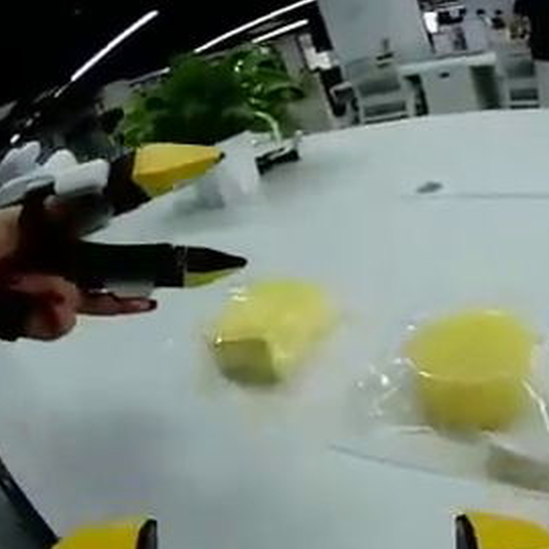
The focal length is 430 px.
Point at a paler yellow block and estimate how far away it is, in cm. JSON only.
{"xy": [273, 322], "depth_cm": 33.6}
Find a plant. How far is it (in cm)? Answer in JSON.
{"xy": [210, 98], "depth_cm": 71.4}
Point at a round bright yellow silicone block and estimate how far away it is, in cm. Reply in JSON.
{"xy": [468, 356], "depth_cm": 23.8}
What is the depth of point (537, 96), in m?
2.29
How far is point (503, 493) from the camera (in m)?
0.20
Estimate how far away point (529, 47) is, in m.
2.04
